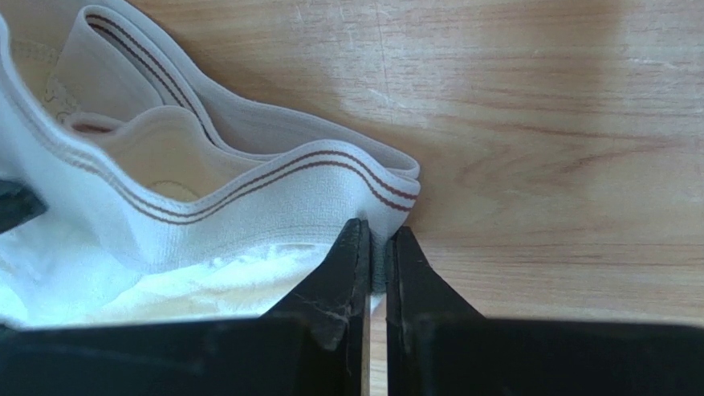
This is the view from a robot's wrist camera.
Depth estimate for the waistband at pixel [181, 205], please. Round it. 14 centimetres
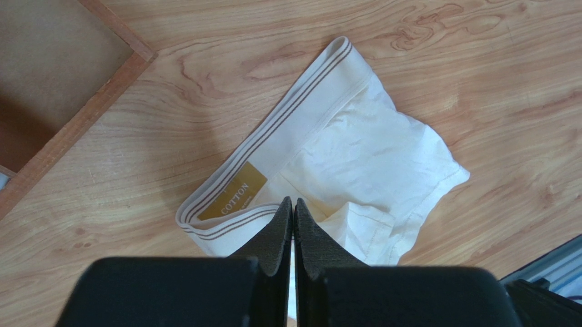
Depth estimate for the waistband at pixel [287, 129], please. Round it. 23 centimetres
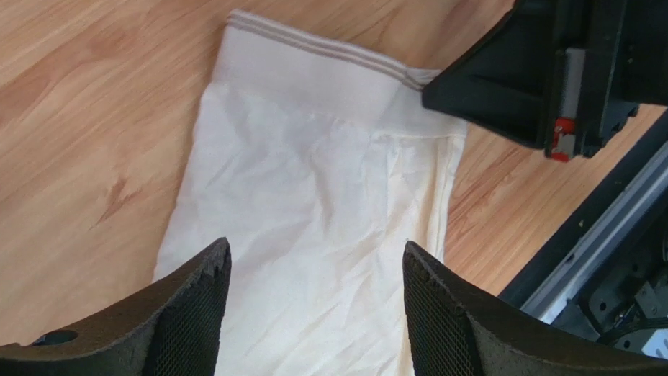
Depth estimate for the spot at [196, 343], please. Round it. 11 centimetres
